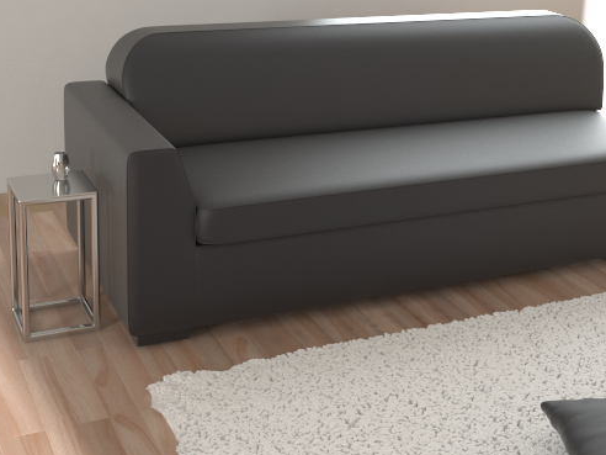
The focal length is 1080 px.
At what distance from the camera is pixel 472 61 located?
4.32 metres

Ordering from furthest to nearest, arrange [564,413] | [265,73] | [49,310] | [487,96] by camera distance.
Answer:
[487,96]
[265,73]
[49,310]
[564,413]

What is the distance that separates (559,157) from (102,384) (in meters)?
1.77

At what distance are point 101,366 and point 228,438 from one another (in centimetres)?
60

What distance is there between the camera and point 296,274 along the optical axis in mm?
3565

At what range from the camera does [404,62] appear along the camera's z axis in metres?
4.20

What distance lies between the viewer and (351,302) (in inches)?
150

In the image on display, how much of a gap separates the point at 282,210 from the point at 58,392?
0.85 metres

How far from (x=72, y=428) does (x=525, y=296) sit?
1678 millimetres

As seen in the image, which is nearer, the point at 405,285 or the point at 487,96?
the point at 405,285

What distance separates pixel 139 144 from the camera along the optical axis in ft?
10.7

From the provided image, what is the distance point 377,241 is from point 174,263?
70 centimetres

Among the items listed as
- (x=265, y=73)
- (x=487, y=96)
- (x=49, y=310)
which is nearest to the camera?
(x=49, y=310)

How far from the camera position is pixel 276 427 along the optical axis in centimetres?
299

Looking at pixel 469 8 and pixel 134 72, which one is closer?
pixel 134 72

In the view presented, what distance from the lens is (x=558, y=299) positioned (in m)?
3.88

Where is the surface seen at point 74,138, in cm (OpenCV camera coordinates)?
(-81, -32, 387)

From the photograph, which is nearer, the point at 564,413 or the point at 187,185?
the point at 564,413

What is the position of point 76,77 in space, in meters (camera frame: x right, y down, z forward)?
(-0.98, -0.65, 4.70)

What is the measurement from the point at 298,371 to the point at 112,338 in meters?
0.64

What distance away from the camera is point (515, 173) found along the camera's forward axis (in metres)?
3.76

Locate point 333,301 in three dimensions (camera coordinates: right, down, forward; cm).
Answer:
(10, 24, 367)

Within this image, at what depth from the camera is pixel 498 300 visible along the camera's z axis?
386cm
